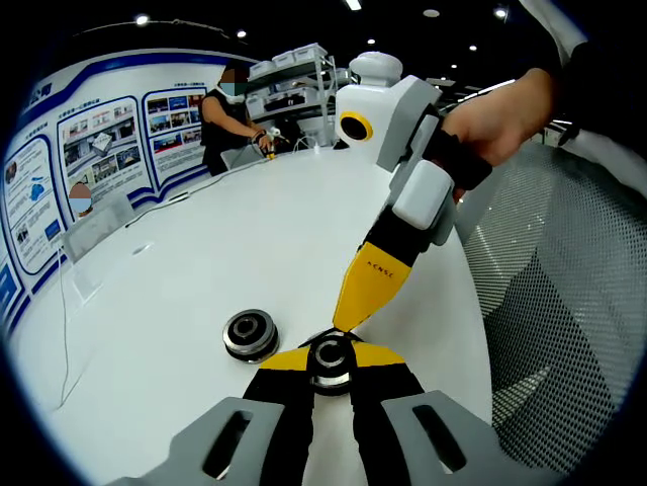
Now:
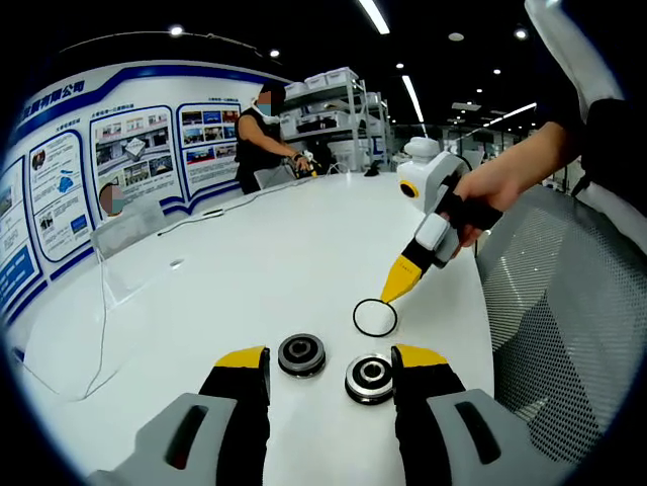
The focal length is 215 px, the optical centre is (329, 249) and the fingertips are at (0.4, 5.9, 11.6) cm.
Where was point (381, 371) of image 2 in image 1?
[341, 354]
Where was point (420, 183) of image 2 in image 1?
[379, 113]
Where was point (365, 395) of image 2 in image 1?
[323, 384]
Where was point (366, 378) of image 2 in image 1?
[323, 363]
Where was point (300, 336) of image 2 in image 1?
[248, 313]
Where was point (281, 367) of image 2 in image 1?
[228, 350]
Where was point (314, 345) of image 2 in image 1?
[262, 322]
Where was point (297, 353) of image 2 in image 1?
[243, 333]
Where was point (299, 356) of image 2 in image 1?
[245, 337]
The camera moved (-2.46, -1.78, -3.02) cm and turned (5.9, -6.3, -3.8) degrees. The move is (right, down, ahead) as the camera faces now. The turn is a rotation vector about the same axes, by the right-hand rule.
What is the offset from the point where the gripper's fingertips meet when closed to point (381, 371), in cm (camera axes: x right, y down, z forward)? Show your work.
Match in image 1: (341, 354)
Lens distortion: too large to triangulate
Depth by eye ~ 14.4 cm
Right of the camera ~ 4.0 cm
Down from the camera ~ 9.4 cm
Offset = (right, down, depth) - fingertips = (4.0, 9.4, 14.4) - (0.4, 5.9, 11.6) = (3.6, 3.5, 2.8) cm
Between the fingers? no
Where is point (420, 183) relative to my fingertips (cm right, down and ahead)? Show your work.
Match in image 1: (379, 113)
Lens distortion: too large to triangulate
Depth by eye ~ 21.7 cm
Right of the camera ~ 10.1 cm
Down from the camera ~ -7.3 cm
Offset = (right, down, depth) - fingertips = (10.1, -7.3, 21.7) - (0.4, 5.9, 11.6) = (9.7, -13.2, 10.1) cm
Between the fingers? no
